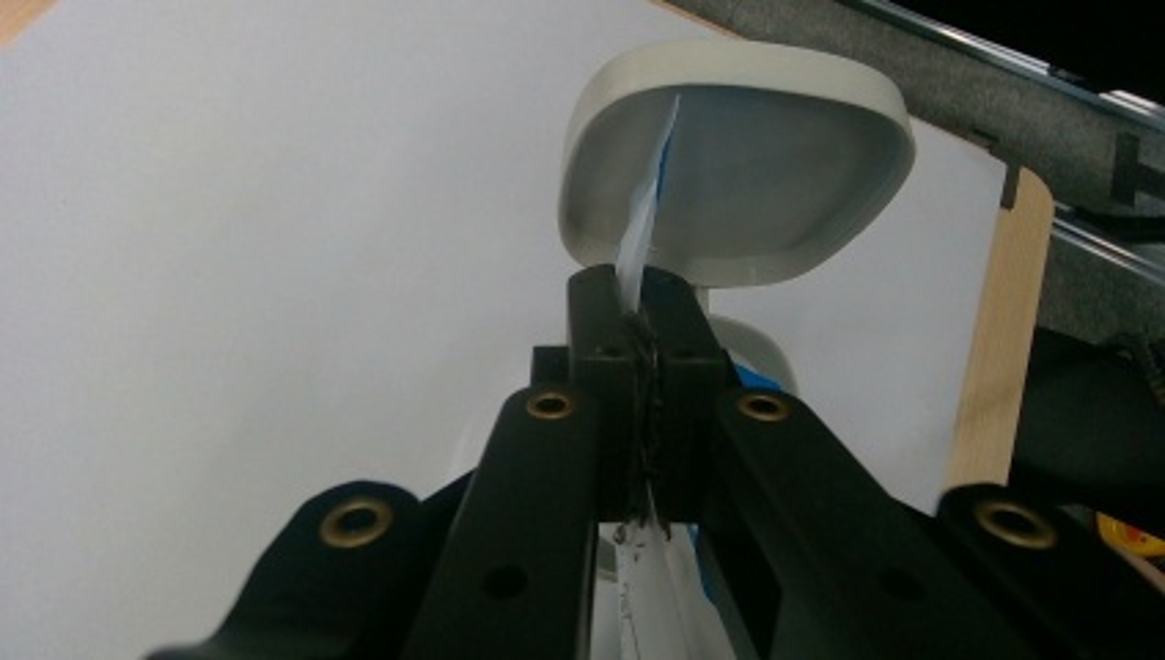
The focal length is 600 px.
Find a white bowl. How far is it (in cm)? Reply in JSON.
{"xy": [743, 152], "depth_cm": 13.2}
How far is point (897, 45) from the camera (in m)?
1.288
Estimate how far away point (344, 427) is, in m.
0.251
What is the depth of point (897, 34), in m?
1.303
